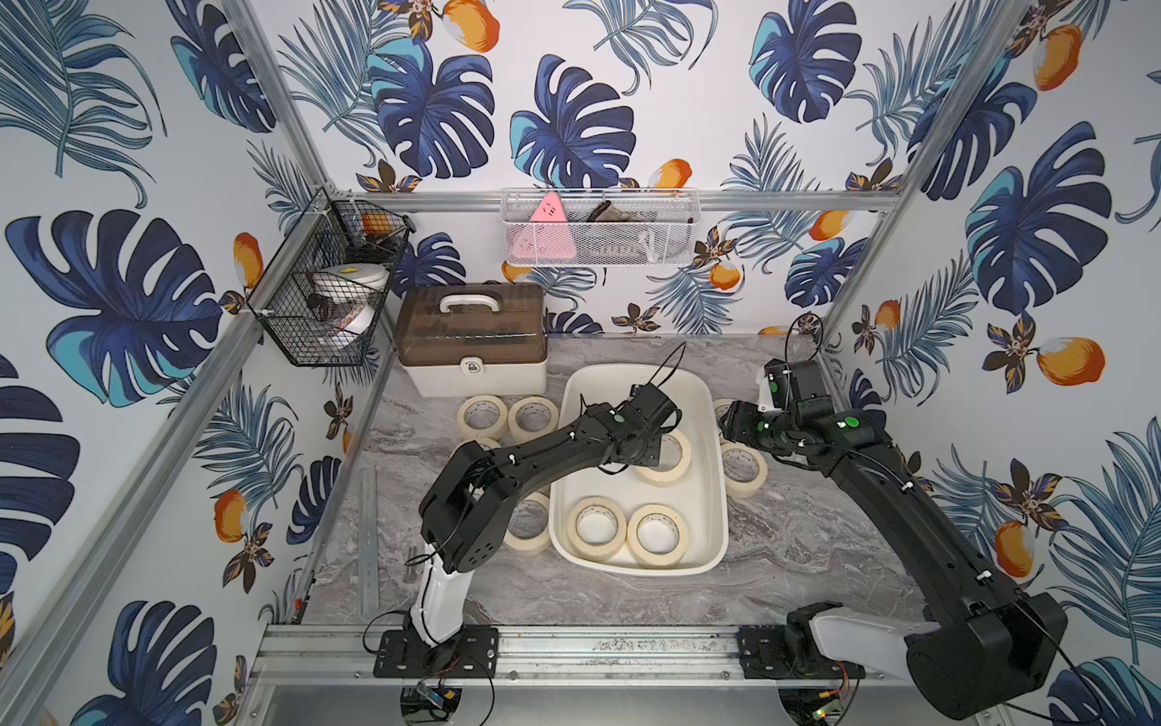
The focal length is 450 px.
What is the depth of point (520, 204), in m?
0.94
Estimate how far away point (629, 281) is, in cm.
113.2
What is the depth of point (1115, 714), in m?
0.56
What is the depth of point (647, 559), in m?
0.83
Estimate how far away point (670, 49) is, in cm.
75.5
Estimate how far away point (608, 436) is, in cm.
62.3
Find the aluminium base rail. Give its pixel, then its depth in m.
(565, 659), 0.766 m
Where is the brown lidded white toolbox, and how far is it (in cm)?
(455, 340), 93.5 cm
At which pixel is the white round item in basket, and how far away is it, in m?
(350, 285), 0.810 m
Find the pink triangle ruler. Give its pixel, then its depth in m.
(547, 237), 0.888 m
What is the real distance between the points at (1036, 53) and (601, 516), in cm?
102.7
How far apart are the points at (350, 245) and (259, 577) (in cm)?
67.3
